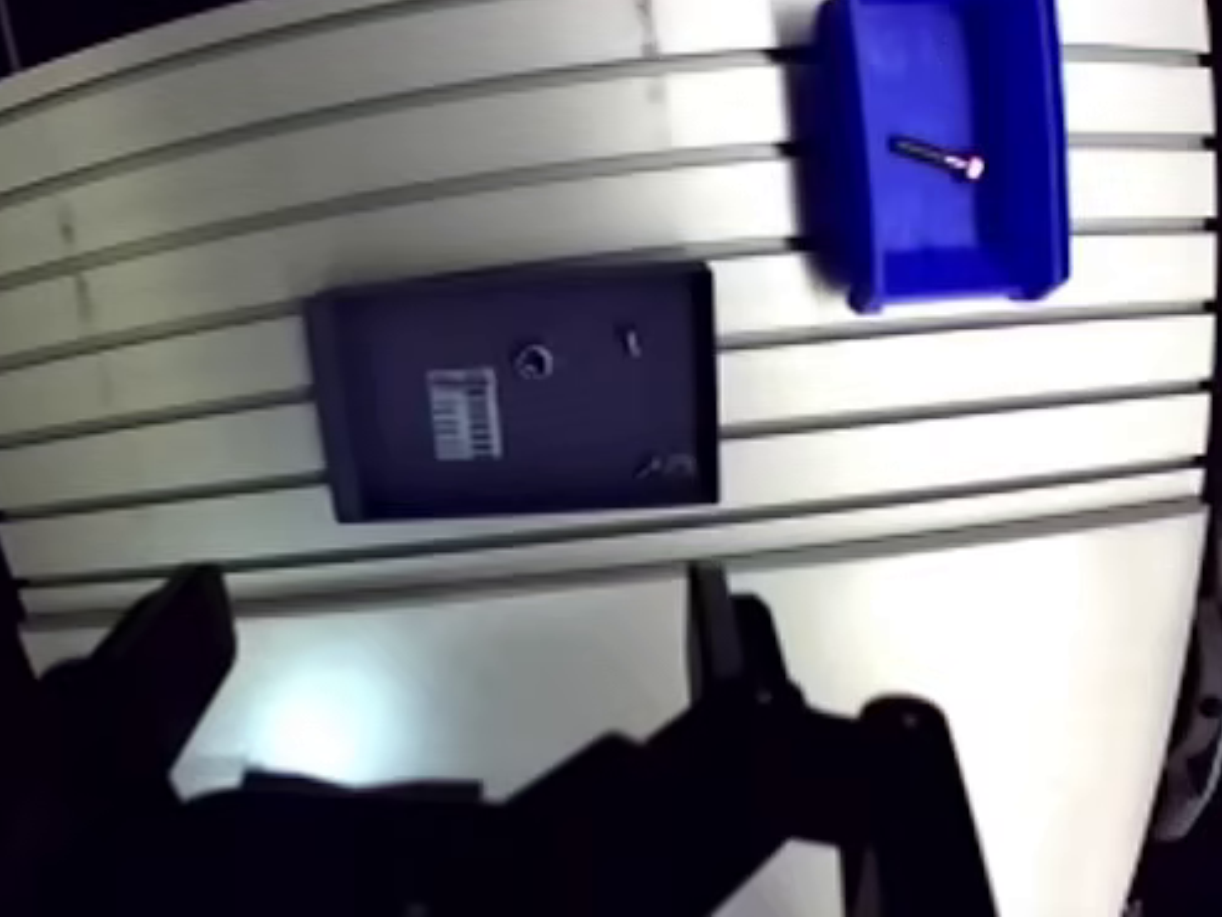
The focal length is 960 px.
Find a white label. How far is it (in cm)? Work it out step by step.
Position in the image: (462, 387)
Edge pixels: (461, 370), (469, 459)
Apparent size = sqrt((469 - 461)**2 + (459 - 370)**2) = 89 px
Physical size ~ 4.9 cm
Depth = focal length * physical size / apparent size = 960 * 4.9 / 89 = 52.9 cm
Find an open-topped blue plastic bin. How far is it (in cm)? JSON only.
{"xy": [935, 50], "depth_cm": 44.2}
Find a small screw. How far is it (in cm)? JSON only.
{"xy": [965, 164], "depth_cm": 45.1}
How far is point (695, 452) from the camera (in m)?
0.515
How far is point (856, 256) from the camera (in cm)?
43.9
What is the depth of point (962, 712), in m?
0.571
